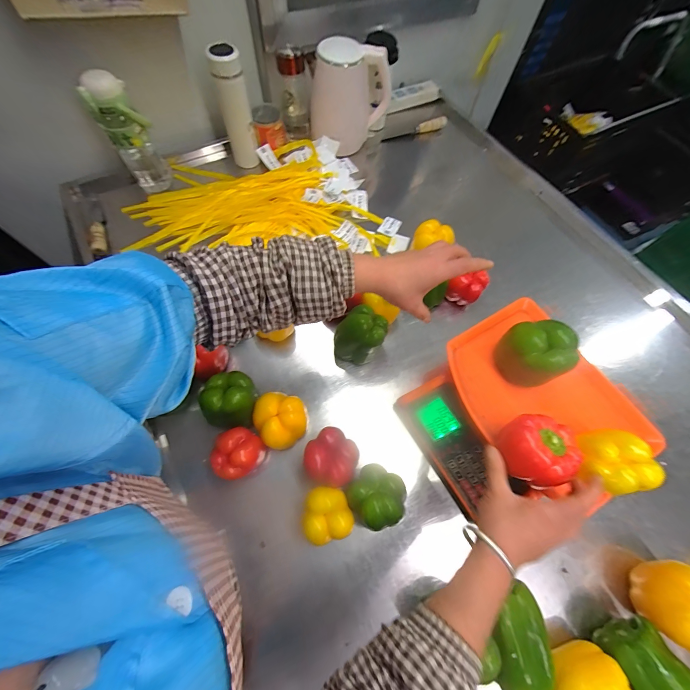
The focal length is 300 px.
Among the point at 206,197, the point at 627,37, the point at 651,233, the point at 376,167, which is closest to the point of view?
the point at 206,197

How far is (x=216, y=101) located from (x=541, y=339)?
0.819 meters

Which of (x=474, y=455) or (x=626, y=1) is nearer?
(x=474, y=455)

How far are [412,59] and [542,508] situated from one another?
1.137m

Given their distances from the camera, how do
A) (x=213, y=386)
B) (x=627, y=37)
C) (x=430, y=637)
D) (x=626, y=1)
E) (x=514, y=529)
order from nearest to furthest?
(x=430, y=637), (x=514, y=529), (x=213, y=386), (x=626, y=1), (x=627, y=37)

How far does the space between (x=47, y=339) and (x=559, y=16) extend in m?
1.838

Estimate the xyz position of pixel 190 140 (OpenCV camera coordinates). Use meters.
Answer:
(-0.437, -0.578, 0.848)

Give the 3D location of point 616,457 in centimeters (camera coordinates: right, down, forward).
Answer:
(32.5, 13.4, 35.9)

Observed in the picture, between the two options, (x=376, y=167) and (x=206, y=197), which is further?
(x=376, y=167)

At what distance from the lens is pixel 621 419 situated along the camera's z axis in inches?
17.31

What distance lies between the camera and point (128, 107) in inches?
21.52

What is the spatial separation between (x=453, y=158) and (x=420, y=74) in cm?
38.9

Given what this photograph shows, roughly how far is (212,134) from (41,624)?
1007 millimetres

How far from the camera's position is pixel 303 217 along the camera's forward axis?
27.09 inches

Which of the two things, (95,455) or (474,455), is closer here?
(95,455)

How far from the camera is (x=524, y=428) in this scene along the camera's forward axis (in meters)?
0.361

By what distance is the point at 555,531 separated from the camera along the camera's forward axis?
1.053ft

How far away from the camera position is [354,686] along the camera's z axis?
0.261m

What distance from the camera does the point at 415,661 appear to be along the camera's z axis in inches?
10.10

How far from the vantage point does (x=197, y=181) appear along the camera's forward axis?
727 millimetres

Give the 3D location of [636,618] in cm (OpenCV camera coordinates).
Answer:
(40.4, 37.9, 41.6)

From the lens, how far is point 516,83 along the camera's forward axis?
1.254 m

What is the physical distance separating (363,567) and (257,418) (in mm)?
432
